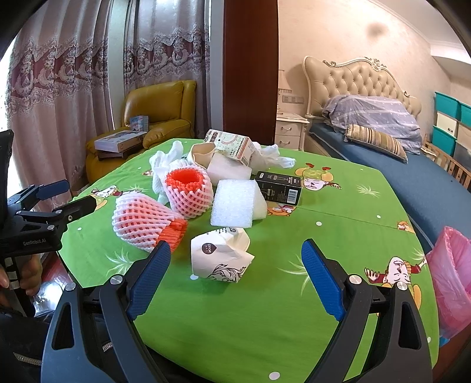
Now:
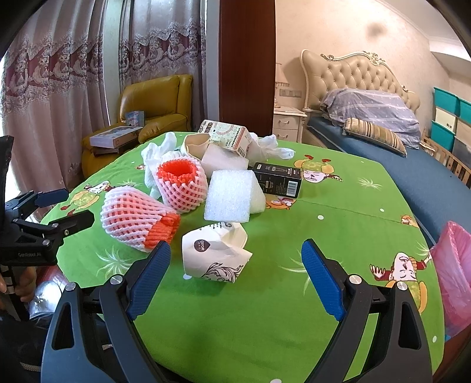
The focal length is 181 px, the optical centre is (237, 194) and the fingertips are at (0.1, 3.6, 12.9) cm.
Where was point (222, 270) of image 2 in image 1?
[226, 271]
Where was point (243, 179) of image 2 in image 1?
[246, 188]
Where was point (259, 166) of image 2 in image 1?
[261, 175]
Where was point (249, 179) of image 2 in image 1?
[252, 188]
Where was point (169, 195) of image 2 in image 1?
[177, 202]
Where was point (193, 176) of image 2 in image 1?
[200, 184]
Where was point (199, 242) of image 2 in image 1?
[206, 245]
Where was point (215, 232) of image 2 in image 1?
[221, 237]
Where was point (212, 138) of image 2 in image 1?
[217, 147]
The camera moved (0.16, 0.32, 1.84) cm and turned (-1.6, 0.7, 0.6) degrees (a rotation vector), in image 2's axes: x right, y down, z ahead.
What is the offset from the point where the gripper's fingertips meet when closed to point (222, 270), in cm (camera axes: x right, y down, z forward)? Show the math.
In image 1: (226, 271)
Lens distortion: small
Corrected for the turn = (226, 271) rotated by (1.6, -0.7, -0.6) degrees = (225, 265)
Shift in y = 265 − 270 = -5 px, too small to triangulate
Depth by eye ≈ 15.6 cm
Right of the camera ≈ -1.4 cm
Down from the camera ≈ 7.0 cm
Offset = (right, down, depth) − fingertips = (-1.4, 7.0, 15.6) − (0.1, 3.6, 12.9) = (-1.5, 3.4, 2.7) cm
Would the fingertips close on that exact spot? no
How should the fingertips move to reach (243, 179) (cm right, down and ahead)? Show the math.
In image 1: (246, 188)
Lens distortion: small
Corrected for the turn = (246, 188) rotated by (1.6, -0.7, -0.6) degrees = (244, 183)
Shift in y = 183 − 179 = 4 px, too small to triangulate
Depth by eye ≈ 19.8 cm
Right of the camera = (x − centre x) × depth ÷ focal length = (243 − 237) × 19.8 ÷ 181 = 0.7 cm
Down from the camera = (y − centre y) × depth ÷ focal length = (179 − 194) × 19.8 ÷ 181 = -1.6 cm
Offset = (right, down, depth) − fingertips = (0.7, -1.6, 19.8) − (0.1, 3.6, 12.9) = (0.6, -5.2, 6.9) cm
Would the fingertips close on that exact spot? no
